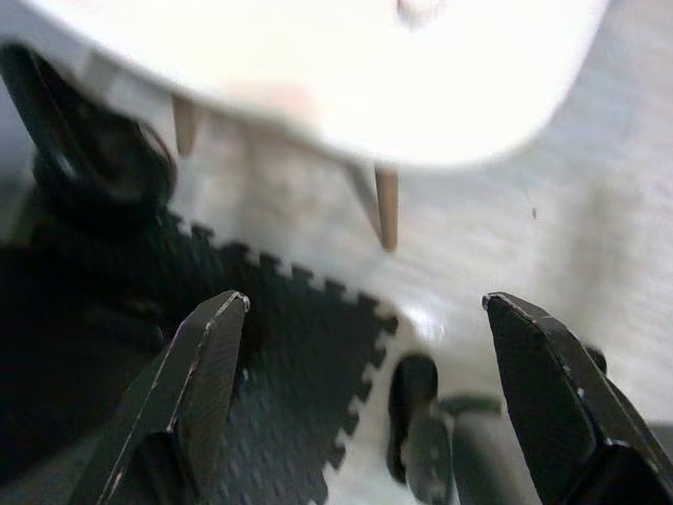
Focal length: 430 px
the surface at column 445, row 267 distance to camera - 645 mm
measured depth of the surface at column 392, row 33 - 256 mm
the surface at column 162, row 484 depth estimate - 69 mm
